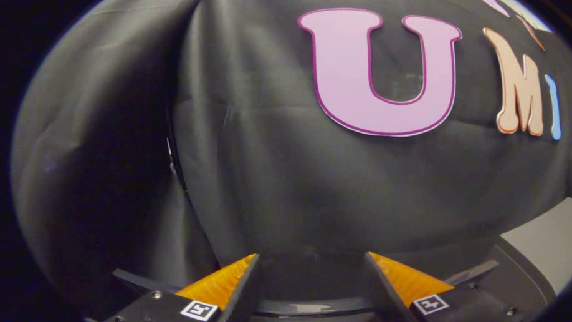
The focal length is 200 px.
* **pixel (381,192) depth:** 0.304 meters.
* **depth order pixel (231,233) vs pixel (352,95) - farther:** Pixel (231,233).
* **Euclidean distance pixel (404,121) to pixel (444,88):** 0.101 meters.
